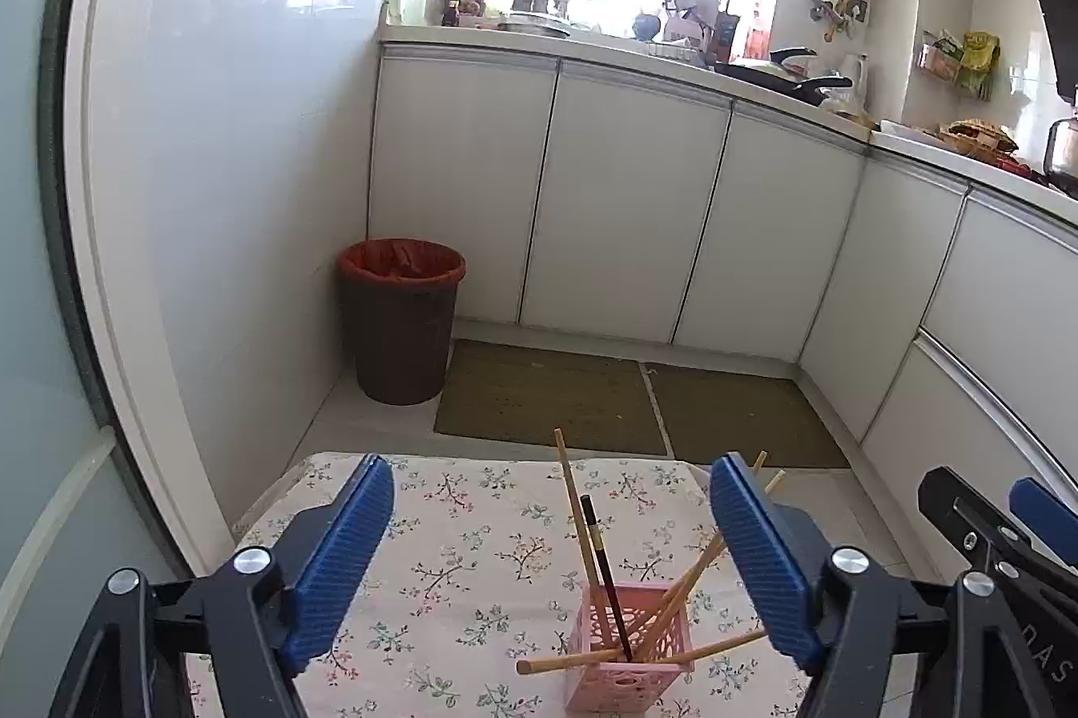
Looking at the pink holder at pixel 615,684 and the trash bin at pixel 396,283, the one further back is the trash bin.
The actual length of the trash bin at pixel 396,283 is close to 37.1 centimetres.
